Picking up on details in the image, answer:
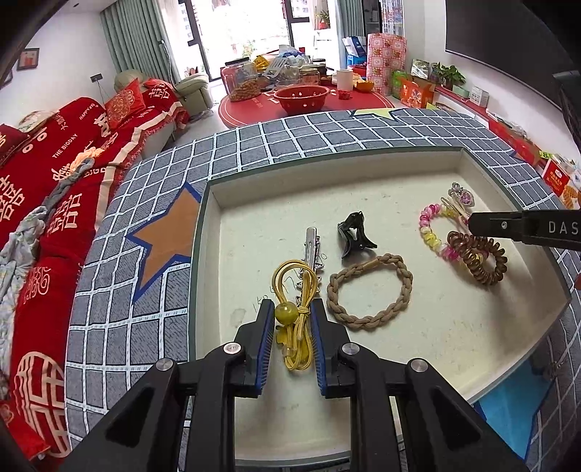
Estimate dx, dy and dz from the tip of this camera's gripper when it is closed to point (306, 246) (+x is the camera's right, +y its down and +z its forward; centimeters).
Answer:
(1.0, -3.6, 2.9)

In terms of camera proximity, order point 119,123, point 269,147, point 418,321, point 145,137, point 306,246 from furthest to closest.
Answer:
point 119,123, point 145,137, point 269,147, point 306,246, point 418,321

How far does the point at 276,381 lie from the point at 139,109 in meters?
2.071

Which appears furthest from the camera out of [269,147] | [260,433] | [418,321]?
[269,147]

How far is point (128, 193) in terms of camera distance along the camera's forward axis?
0.911ft

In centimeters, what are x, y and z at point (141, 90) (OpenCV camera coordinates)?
(-146.8, -153.3, 137.7)

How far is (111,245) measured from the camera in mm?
214

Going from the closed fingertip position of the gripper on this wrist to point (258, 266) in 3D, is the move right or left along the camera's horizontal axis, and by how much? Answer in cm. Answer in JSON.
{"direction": "left", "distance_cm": 2.6}

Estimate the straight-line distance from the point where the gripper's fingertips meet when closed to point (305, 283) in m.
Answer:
0.018

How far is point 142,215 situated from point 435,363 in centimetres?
32.9

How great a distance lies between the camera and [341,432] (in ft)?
0.306

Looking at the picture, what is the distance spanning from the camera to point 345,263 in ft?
0.517

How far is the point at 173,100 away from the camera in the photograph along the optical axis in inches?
57.23

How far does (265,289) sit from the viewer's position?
15.5 cm

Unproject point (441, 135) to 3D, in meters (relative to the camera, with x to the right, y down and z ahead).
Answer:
(0.243, -0.185, 0.273)

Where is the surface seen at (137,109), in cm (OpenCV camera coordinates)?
(-127.7, -114.1, 123.7)

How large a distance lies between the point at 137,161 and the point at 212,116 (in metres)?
1.375

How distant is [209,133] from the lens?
1.687m

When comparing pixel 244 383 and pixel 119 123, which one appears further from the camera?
pixel 119 123

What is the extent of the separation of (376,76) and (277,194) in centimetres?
249.6

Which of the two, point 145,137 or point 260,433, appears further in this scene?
point 145,137

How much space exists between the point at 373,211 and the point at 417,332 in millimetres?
107

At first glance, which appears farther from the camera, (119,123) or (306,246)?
(119,123)

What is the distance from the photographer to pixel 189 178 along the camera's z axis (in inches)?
10.39

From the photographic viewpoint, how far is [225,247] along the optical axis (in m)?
0.182

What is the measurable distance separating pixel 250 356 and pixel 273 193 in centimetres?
16.0

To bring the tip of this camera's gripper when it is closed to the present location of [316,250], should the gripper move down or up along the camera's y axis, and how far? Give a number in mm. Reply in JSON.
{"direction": "up", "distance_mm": 34}
